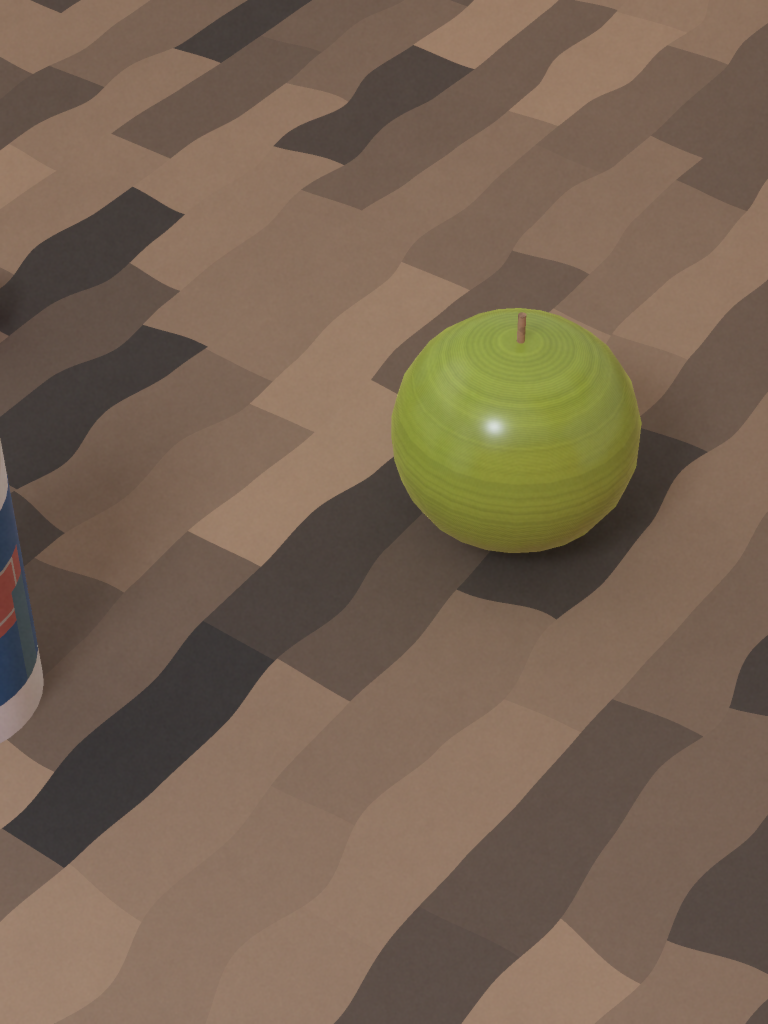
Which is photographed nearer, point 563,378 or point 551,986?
point 551,986

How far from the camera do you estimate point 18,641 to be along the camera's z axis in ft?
1.877

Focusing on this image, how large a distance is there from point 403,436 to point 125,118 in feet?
0.933

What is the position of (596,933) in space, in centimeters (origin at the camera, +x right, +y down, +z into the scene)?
(5.8, 11.5, 53.8)

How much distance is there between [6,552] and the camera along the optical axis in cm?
55.0

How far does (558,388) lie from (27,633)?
17.4cm

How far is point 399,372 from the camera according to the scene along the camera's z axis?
2.335ft

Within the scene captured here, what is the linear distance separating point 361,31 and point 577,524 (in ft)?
1.171

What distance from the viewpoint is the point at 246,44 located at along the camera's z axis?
0.878m

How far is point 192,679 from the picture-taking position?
60.5cm

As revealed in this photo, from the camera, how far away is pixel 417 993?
0.524 metres

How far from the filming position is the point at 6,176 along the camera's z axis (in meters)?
0.803

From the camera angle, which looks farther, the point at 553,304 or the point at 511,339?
the point at 553,304

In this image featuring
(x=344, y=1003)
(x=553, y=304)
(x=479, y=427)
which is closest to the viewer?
(x=344, y=1003)

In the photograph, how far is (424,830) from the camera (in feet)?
1.847

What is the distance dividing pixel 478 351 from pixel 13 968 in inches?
8.96

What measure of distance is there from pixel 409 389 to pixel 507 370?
3.5 centimetres

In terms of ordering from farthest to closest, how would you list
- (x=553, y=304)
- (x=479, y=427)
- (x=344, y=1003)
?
1. (x=553, y=304)
2. (x=479, y=427)
3. (x=344, y=1003)

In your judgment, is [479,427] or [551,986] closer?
[551,986]

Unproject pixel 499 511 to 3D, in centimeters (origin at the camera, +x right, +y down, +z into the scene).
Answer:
(3.5, 0.0, 60.3)

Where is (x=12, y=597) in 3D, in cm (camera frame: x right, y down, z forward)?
(-10.5, 2.4, 56.1)

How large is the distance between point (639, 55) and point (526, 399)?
0.330m

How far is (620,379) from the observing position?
614 mm
